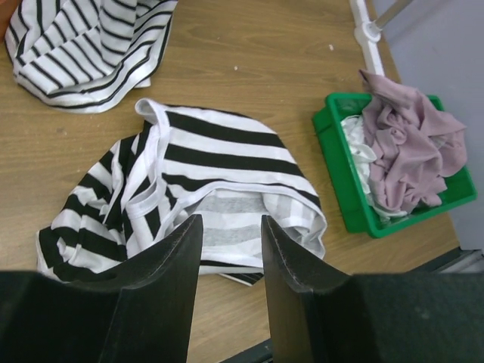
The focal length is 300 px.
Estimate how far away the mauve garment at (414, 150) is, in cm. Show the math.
Actual size ~ 21.3 cm
Edges: (411, 88), (418, 203)
Apparent size = sqrt((418 - 411)**2 + (203 - 88)**2) = 115 px
Depth = focal length * actual size / apparent size = 300 * 21.3 / 115 = 55.6 cm
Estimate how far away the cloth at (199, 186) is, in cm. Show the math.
Actual size ~ 29.0 cm
Edges: (72, 191), (308, 182)
Apparent size = sqrt((308 - 72)**2 + (191 - 182)**2) = 236 px
Depth = focal length * actual size / apparent size = 300 * 29.0 / 236 = 36.9 cm
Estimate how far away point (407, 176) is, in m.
0.587
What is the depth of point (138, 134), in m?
0.344
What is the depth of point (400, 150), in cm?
55.5
